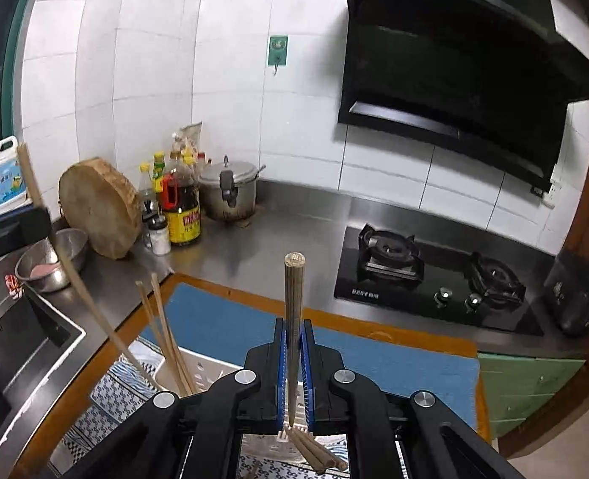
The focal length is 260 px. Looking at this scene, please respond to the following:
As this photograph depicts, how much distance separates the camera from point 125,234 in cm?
60.5

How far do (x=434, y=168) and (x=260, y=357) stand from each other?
0.981 metres

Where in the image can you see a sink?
(11, 346)

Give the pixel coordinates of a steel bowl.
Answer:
(51, 257)

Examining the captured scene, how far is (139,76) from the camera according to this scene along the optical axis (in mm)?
623

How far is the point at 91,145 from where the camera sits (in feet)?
2.149

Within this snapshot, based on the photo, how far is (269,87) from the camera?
86.7 centimetres

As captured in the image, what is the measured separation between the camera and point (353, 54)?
681 millimetres

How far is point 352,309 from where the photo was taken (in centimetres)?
60.0

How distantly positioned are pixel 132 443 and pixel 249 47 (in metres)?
1.109

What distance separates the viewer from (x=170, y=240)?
74.7 centimetres

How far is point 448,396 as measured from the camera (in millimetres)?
350

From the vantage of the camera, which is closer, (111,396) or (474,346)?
(111,396)

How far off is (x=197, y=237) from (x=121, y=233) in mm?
264

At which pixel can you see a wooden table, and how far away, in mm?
(380, 323), 563 mm

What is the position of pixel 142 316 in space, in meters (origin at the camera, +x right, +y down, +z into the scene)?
(-0.336, 0.164, 0.489)

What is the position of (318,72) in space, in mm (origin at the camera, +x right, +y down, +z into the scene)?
(87, -604, 801)

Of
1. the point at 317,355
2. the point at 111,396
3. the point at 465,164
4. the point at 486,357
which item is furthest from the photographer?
the point at 465,164

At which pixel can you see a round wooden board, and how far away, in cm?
(100, 208), 58.2 cm

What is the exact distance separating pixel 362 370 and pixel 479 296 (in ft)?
1.579

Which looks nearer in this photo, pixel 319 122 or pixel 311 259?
pixel 311 259

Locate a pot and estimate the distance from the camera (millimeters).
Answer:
(229, 189), 742 millimeters

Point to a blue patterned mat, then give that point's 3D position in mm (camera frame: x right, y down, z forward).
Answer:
(358, 355), at (120, 210, 436)
